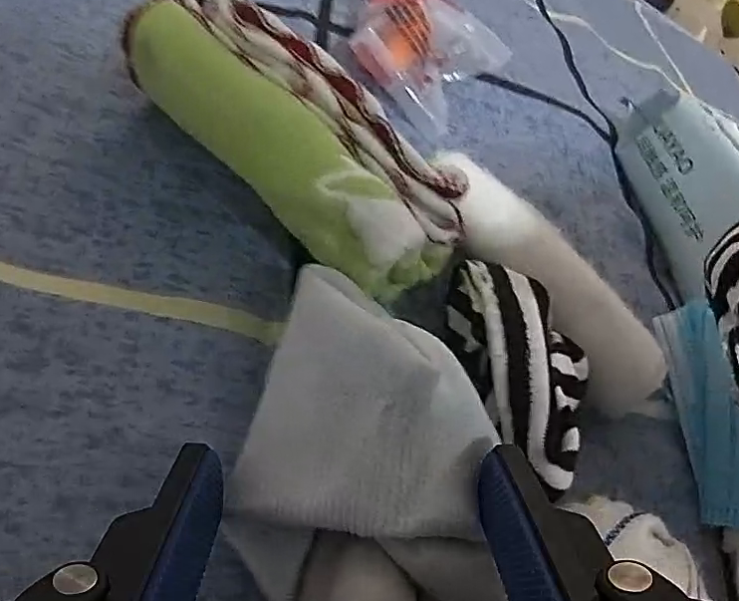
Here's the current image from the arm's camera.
Question: Who's farther from the camera here, the spot at (212, 519) or the spot at (510, 11)?
Answer: spot at (510, 11)

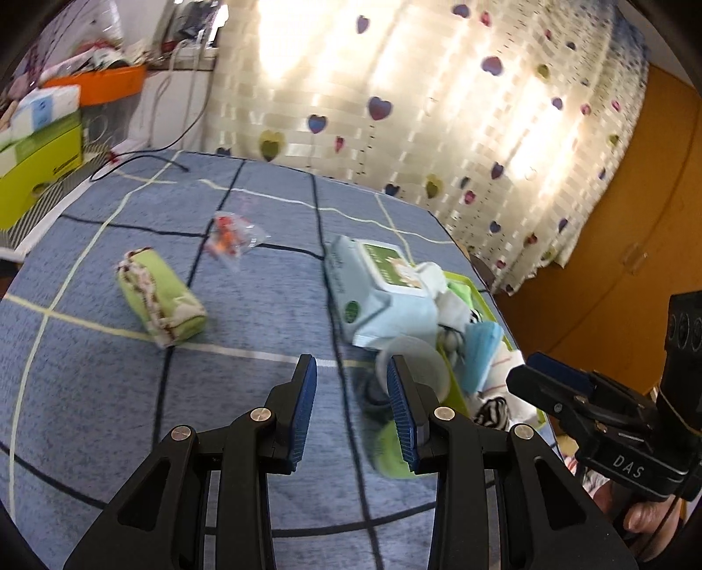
Question: Who's farther from the camera here, the spot at (238, 182) or the spot at (203, 322)?
Answer: spot at (238, 182)

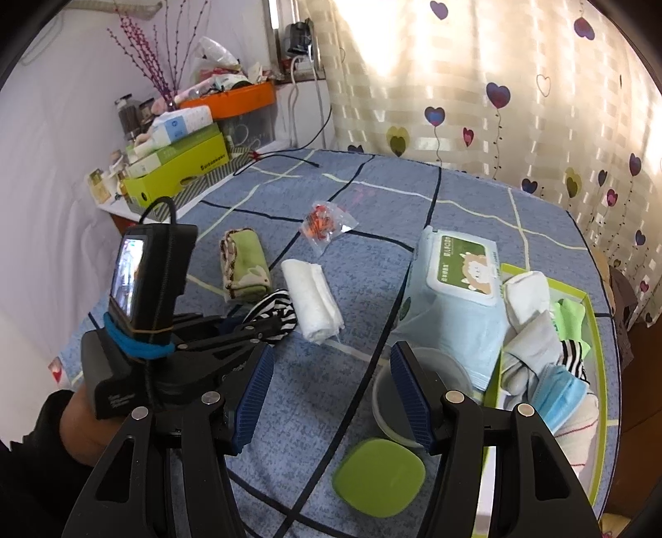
Question: Who's farther from the camera here, the spot at (184, 416) or the spot at (243, 298)?
Answer: spot at (243, 298)

